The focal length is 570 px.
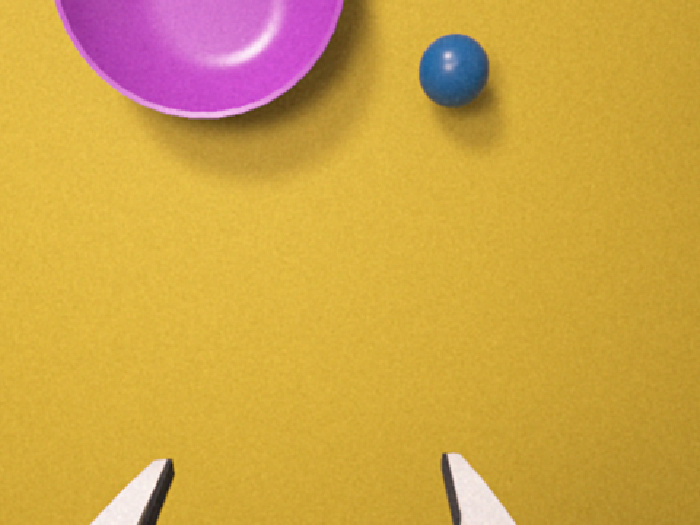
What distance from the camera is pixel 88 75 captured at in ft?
1.195

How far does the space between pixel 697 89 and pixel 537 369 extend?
21.1 centimetres

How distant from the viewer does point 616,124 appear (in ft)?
1.202

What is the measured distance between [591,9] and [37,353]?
42.4 centimetres

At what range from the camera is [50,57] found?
0.363m

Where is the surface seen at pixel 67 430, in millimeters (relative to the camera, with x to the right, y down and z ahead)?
(-188, 112, 384)

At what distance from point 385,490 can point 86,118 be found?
31.4 centimetres

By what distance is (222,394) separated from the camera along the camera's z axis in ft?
1.253

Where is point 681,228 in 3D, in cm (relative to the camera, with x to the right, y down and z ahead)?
(22.1, -2.3, 37.2)

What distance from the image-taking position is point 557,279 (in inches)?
14.77

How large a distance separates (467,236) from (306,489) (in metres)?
0.202

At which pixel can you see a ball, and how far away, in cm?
(454, 70), 32.2 cm

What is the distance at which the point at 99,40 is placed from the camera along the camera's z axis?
0.336 meters

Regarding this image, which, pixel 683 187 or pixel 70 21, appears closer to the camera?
pixel 70 21

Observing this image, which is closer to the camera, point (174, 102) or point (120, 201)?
point (174, 102)

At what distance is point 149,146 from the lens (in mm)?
368

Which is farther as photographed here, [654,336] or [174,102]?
[654,336]

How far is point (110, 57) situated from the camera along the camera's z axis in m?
0.336
